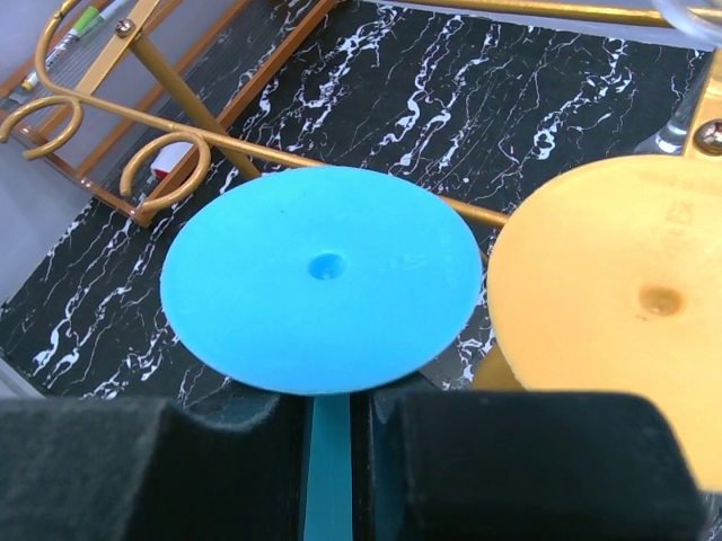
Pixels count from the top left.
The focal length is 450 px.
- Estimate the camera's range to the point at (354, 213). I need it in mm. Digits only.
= 118
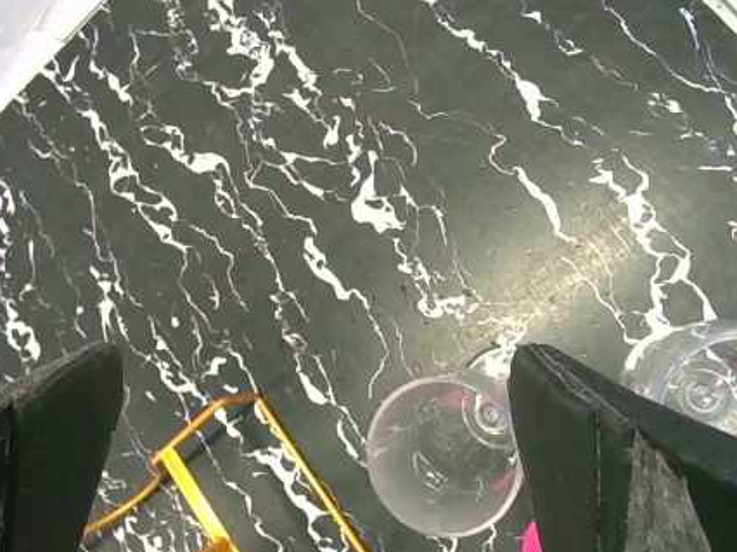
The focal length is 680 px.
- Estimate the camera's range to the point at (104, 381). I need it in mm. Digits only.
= 137
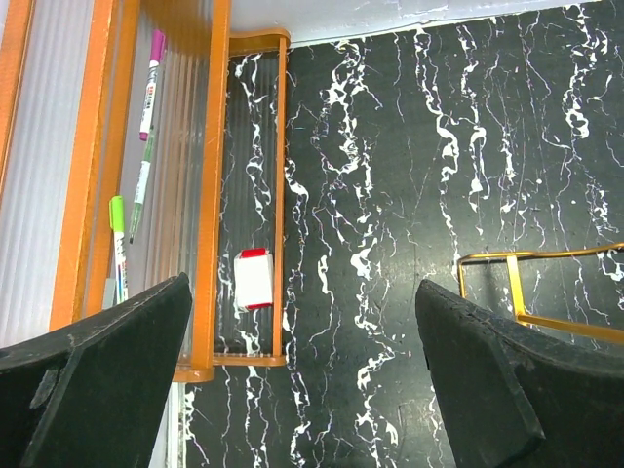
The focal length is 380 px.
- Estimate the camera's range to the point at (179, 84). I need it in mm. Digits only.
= 453
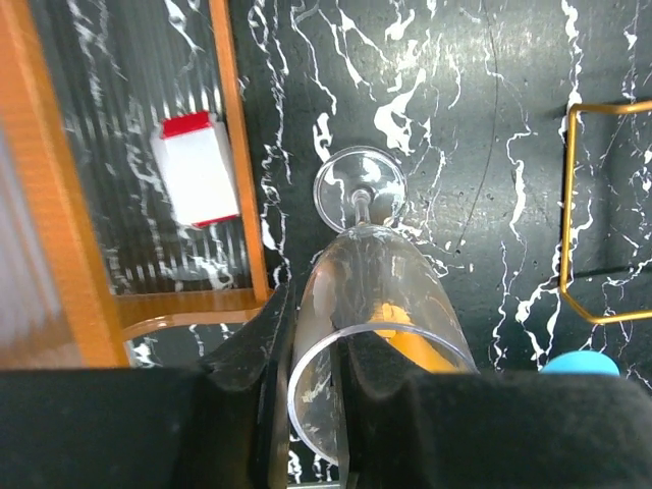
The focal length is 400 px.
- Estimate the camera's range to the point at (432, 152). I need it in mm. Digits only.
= 295
